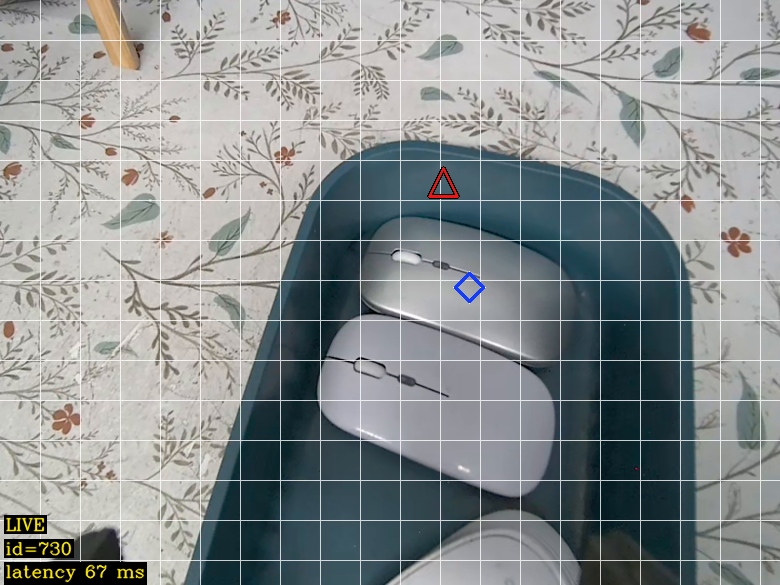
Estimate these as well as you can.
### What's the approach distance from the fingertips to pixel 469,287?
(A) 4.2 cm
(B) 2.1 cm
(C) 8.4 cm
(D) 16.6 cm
D

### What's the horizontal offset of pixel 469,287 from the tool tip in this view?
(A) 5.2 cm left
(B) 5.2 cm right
B

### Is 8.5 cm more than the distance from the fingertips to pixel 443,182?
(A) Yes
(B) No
B

